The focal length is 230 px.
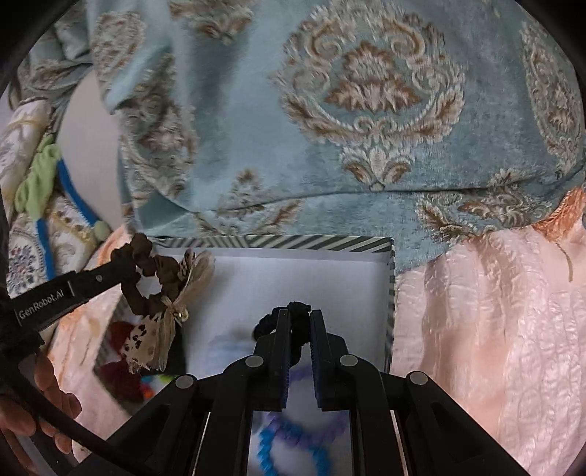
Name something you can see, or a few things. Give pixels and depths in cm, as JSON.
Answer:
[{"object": "black scrunchie", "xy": [299, 318], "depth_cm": 12.4}, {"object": "teal damask blanket", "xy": [329, 129], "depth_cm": 21.4}]

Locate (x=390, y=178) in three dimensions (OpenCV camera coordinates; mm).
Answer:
(104, -89, 219)

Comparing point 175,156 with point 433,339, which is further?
point 175,156

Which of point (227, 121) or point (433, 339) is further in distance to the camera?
point (227, 121)

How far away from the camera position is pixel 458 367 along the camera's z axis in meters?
0.113

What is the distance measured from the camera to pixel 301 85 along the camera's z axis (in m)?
0.194

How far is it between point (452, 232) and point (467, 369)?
0.425 feet

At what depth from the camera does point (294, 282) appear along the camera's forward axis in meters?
0.224

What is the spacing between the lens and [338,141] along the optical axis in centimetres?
21.9

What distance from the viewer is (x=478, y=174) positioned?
17.8cm

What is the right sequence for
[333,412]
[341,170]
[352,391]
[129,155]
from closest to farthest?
1. [352,391]
2. [333,412]
3. [341,170]
4. [129,155]

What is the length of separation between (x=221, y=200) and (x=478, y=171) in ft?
1.125

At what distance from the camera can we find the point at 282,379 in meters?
0.073

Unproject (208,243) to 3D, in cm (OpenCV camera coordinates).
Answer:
(-10.8, -2.0, 26.5)

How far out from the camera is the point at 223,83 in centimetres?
20.9

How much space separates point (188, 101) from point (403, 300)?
335 millimetres

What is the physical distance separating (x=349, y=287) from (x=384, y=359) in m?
0.073

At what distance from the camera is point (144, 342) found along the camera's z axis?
0.139m
